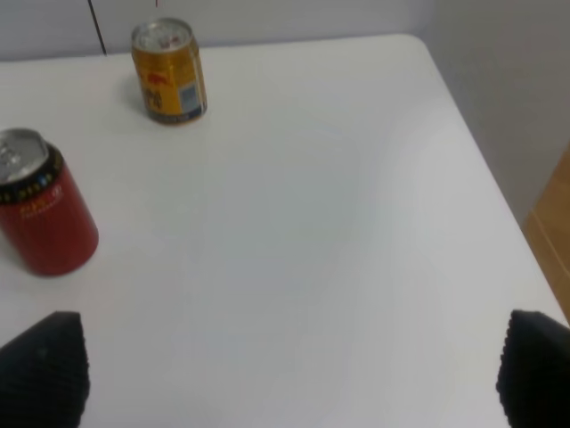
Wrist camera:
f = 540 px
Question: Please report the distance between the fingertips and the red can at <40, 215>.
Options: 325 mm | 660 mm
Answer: 325 mm

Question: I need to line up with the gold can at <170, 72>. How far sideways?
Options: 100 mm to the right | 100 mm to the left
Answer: 100 mm to the left

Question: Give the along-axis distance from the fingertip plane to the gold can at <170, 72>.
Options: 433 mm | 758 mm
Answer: 433 mm

